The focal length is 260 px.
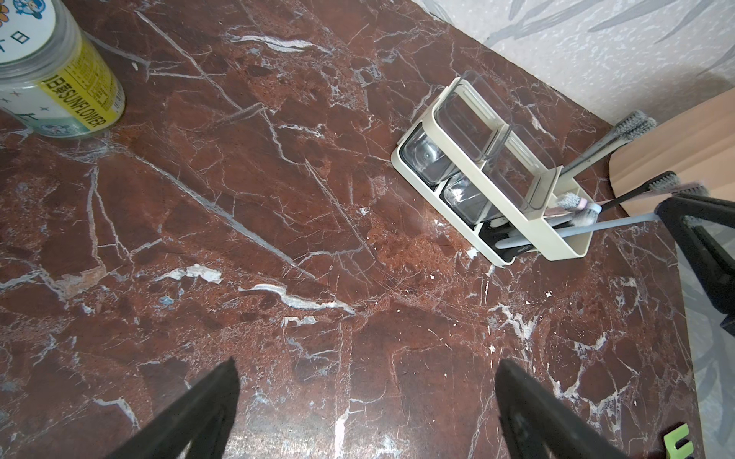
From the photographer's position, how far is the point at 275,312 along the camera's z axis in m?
0.269

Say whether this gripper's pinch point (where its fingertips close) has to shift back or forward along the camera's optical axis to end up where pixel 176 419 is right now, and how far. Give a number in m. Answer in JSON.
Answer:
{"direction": "back", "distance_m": 0.027}

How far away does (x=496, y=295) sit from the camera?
37.5 centimetres

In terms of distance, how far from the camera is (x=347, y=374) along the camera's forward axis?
0.282 metres

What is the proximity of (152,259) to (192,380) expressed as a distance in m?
0.111

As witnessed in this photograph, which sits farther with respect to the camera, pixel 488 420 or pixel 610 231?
pixel 610 231

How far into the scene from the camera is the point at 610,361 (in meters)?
0.434

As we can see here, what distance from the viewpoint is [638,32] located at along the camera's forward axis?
436 millimetres

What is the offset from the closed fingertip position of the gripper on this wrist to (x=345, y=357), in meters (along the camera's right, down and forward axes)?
(-0.023, 0.084, 0.190)

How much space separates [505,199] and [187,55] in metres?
0.379

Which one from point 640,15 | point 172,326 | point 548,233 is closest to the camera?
point 172,326

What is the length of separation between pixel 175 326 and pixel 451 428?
324 millimetres

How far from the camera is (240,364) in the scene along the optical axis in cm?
25.0

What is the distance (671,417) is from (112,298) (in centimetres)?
84.7

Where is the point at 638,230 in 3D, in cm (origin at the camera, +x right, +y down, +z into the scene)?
(57.3, 0.5, 53.9)

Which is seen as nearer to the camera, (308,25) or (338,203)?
(338,203)

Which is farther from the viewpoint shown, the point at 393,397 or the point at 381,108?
the point at 381,108

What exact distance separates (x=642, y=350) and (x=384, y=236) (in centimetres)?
53.9

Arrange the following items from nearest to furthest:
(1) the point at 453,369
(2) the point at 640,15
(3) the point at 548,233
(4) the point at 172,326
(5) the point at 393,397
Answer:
(4) the point at 172,326 → (3) the point at 548,233 → (5) the point at 393,397 → (1) the point at 453,369 → (2) the point at 640,15

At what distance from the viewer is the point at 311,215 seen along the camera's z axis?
0.988 feet

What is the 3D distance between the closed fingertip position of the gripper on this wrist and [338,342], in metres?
0.205

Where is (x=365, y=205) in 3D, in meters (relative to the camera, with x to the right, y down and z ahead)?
(0.000, -0.027, 0.328)

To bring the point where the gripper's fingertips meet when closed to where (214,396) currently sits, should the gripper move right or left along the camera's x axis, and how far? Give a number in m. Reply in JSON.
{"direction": "left", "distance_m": 0.048}

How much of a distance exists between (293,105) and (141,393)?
31.0 centimetres

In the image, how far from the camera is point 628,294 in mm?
486

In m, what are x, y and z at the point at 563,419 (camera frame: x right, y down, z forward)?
(0.050, 0.046, 0.065)

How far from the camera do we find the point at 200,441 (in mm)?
80
